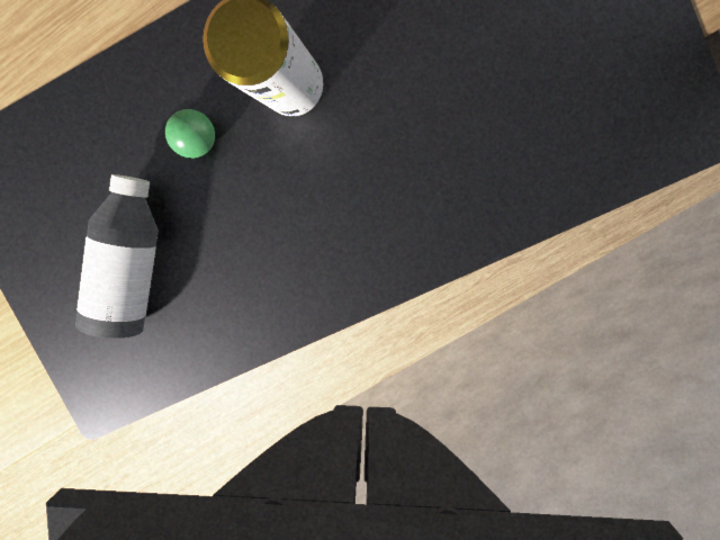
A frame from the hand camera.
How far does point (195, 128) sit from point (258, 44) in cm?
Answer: About 13 cm.
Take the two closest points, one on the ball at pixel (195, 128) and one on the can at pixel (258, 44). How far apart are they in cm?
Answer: About 5 cm.
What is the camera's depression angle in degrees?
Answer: About 80 deg.
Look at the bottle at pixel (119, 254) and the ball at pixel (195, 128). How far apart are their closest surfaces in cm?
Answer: About 4 cm.
